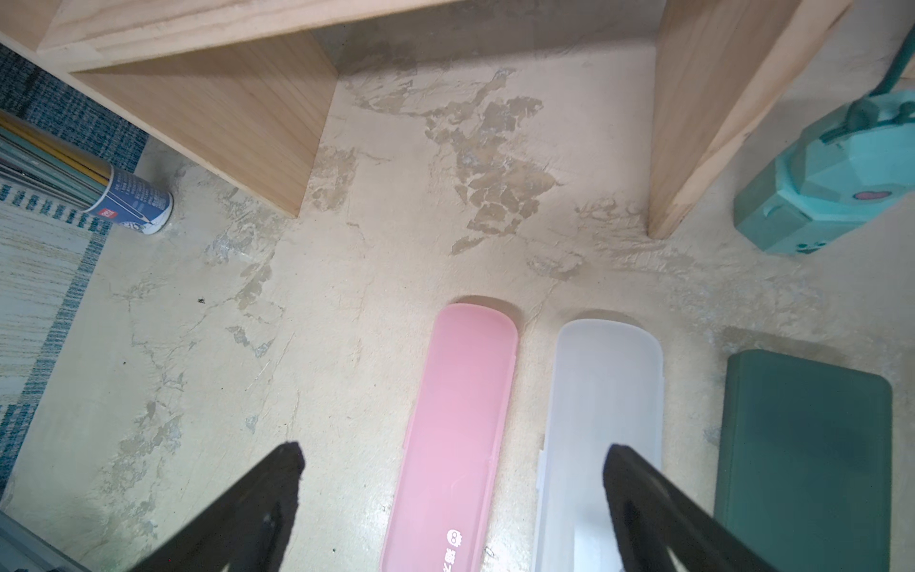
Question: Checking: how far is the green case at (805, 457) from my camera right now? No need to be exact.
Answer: 19 centimetres

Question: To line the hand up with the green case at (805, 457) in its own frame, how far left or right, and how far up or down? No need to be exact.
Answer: 21 centimetres right and 9 centimetres down

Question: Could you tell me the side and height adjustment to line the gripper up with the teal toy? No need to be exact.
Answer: 21 centimetres right and 4 centimetres up

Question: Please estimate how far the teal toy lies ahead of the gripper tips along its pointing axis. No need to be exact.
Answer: 13 centimetres

